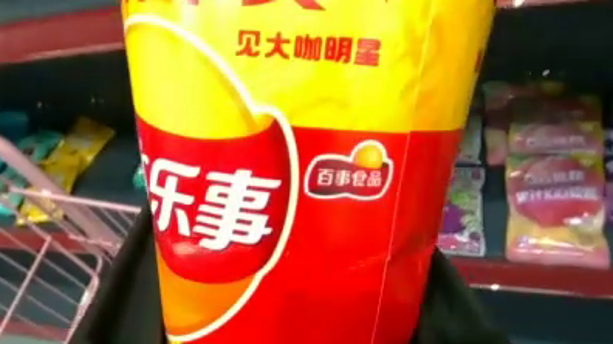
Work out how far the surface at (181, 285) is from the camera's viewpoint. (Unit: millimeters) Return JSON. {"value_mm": 67}
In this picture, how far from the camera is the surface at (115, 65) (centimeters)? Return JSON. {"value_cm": 91.5}
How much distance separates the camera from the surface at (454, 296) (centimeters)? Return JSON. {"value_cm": 8.7}
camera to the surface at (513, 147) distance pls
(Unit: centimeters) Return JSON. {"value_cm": 76.6}
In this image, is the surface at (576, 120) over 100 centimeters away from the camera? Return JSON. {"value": false}
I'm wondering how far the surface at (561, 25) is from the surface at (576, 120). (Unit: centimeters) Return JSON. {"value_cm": 13.4}
